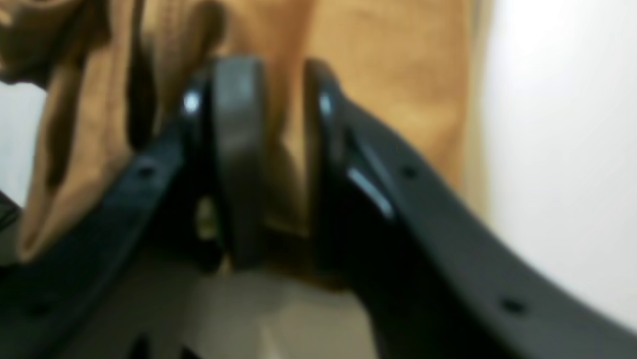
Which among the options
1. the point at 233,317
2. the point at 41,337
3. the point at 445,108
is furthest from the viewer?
the point at 233,317

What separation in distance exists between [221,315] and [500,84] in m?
0.133

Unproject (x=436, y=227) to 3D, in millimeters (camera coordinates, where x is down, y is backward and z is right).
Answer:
(6, -72, 16)

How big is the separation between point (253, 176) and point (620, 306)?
11.9 centimetres

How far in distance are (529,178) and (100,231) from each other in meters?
0.137

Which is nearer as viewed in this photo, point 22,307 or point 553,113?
point 22,307

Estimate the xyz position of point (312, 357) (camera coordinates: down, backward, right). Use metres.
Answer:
(0.062, -0.183, -0.003)

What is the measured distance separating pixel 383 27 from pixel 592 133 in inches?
3.03

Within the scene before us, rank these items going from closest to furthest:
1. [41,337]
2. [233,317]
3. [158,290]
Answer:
[41,337], [158,290], [233,317]

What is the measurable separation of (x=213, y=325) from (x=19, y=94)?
0.187 metres

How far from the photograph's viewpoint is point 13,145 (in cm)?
27.3

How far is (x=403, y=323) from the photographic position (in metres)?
0.079

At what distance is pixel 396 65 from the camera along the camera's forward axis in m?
0.129

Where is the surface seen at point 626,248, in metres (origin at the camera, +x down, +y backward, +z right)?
(0.019, -0.153, 0.087)

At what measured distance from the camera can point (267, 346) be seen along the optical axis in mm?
190

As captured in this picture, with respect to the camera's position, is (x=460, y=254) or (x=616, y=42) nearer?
(x=460, y=254)

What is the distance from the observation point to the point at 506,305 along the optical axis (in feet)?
0.199

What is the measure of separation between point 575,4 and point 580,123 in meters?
0.042

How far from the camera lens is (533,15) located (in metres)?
0.174

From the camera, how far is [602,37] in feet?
0.539

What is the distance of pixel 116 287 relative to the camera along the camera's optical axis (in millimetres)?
63

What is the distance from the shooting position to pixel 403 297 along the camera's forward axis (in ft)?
0.254

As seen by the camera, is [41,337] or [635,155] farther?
[635,155]
